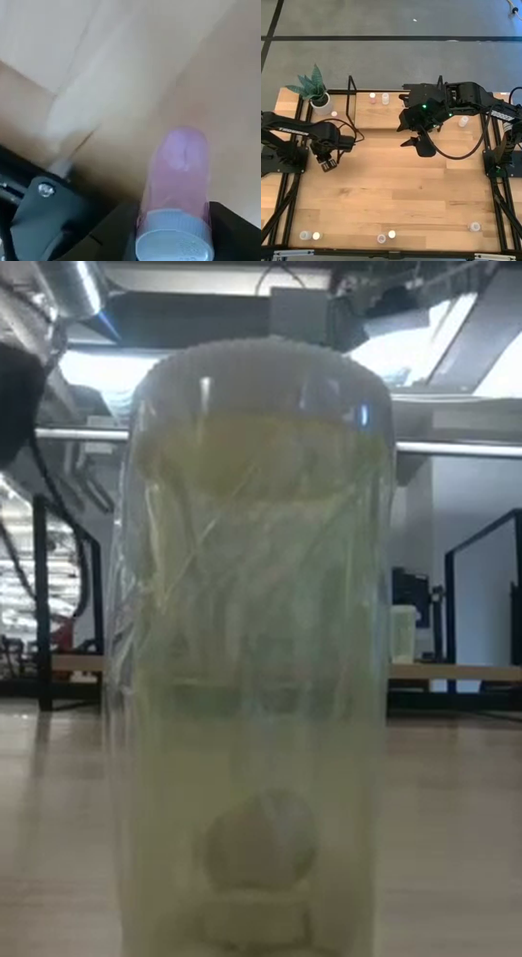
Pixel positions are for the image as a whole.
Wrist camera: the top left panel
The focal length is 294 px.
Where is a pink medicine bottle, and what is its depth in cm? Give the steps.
Position in the image: (174, 204)
Opposite edges: (141, 205), (208, 201)
Apparent size = √((208 - 141)² + (205 - 201)²) = 67 px
True size ≈ 2.3 cm
Distance from the camera = focal length × true size / apparent size = 294 × 2.3 / 67 = 10.1 cm
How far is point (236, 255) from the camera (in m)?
0.073
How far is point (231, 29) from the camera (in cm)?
12.3
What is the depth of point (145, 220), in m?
0.095
